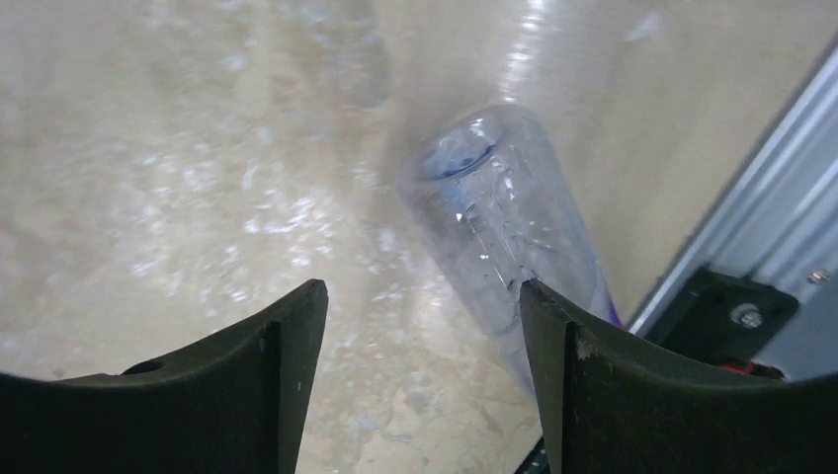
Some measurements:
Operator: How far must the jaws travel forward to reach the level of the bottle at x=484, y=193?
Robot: About 0.049 meters.
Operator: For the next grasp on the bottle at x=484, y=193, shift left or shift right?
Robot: Right.
